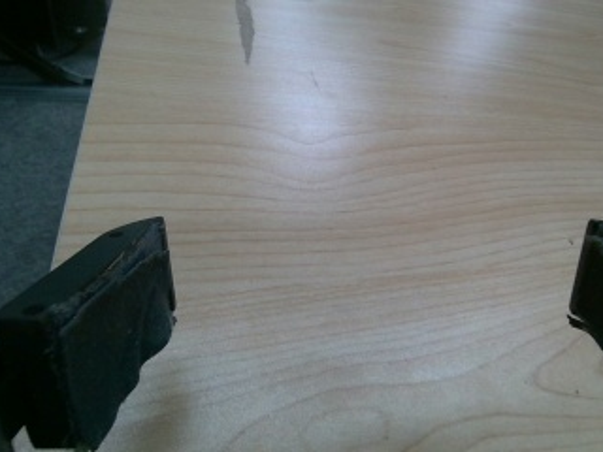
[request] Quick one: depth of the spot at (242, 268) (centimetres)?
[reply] about 13.8 cm
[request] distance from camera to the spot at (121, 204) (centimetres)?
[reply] about 14.8 cm
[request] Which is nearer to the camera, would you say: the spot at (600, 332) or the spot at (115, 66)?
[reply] the spot at (600, 332)
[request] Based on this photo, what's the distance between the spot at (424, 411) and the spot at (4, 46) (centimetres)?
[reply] about 134.5 cm
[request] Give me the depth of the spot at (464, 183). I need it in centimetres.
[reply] about 18.6 cm
